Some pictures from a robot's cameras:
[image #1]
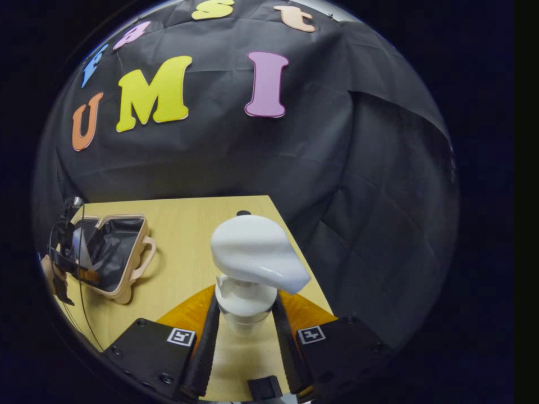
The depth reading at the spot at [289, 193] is 842 mm.
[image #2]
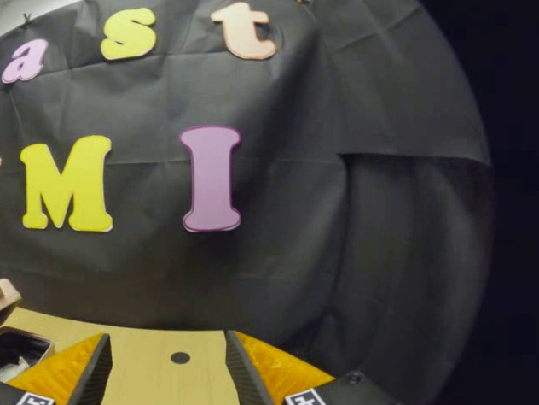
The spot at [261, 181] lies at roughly 786 mm from the camera.
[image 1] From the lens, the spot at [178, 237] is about 509 mm away.
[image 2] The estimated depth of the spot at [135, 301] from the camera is 700 mm.
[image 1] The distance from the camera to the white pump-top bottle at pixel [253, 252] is 75 mm.
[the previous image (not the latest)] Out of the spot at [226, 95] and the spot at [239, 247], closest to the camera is the spot at [239, 247].
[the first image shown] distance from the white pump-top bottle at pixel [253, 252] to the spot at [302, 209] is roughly 869 mm
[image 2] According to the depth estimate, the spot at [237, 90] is 759 mm from the camera.
